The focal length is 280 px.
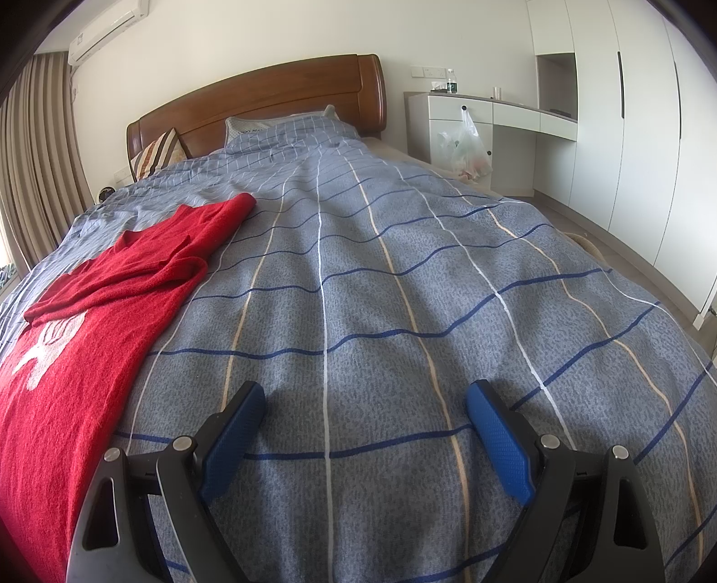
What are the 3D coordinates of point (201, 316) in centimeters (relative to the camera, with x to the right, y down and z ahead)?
(-9.2, 1.3, 14.5)

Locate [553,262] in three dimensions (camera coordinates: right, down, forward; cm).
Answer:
(11.4, -1.9, 13.4)

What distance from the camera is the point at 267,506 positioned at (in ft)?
0.211

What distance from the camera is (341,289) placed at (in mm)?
151

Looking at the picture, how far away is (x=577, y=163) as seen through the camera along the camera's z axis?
1382 mm

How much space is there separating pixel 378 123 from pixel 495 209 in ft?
5.362

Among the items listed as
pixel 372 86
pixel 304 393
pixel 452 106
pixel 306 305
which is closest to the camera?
pixel 304 393

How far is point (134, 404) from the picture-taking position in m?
0.095

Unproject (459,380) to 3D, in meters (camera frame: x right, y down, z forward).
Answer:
(0.039, 0.034, 0.098)

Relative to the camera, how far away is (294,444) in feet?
0.273

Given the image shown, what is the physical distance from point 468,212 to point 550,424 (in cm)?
17.6

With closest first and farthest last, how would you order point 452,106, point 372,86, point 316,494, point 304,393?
1. point 316,494
2. point 304,393
3. point 452,106
4. point 372,86

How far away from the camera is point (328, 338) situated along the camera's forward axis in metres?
0.126

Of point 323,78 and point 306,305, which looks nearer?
point 306,305

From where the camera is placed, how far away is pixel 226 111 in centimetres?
133.6

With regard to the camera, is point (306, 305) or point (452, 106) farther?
point (452, 106)

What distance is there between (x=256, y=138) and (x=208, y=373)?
1449 millimetres

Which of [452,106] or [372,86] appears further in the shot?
[372,86]

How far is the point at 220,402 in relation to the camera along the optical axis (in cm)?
9.8

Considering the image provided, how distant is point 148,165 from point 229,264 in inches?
73.71

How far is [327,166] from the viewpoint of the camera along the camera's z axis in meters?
0.408

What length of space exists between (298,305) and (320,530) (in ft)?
0.355

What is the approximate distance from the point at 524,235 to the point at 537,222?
2.6 centimetres
